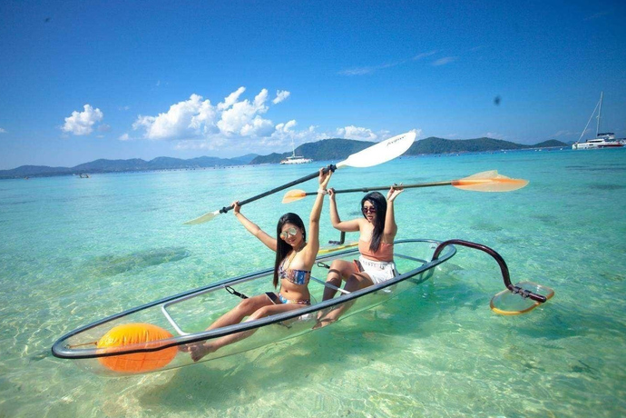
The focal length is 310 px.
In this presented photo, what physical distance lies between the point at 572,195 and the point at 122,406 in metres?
19.9

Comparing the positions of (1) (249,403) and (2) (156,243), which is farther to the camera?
(2) (156,243)

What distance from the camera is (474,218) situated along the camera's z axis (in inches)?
483

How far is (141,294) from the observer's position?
613cm

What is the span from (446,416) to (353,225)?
9.55 ft

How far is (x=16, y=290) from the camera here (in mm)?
6515

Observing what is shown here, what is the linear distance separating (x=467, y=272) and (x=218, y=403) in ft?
18.3

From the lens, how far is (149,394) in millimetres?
3303

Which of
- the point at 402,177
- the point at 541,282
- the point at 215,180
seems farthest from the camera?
the point at 215,180

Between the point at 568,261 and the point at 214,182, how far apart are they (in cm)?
4325

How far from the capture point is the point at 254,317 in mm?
3284

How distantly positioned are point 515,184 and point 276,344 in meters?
4.18

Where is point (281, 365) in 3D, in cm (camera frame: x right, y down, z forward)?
(-40, 194, 378)

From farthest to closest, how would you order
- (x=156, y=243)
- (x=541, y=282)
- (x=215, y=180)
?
1. (x=215, y=180)
2. (x=156, y=243)
3. (x=541, y=282)

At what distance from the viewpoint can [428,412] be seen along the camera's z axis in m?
3.11

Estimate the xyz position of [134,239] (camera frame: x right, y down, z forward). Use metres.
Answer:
(-6.55, 1.13, 11.04)

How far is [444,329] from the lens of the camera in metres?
4.54

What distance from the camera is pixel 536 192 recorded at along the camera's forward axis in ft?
60.0

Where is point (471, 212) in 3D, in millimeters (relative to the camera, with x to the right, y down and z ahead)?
(6710, 157, 13545)

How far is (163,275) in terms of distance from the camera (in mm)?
7191

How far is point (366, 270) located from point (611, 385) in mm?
2850

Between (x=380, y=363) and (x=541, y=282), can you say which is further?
(x=541, y=282)

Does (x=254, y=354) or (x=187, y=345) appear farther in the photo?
(x=254, y=354)
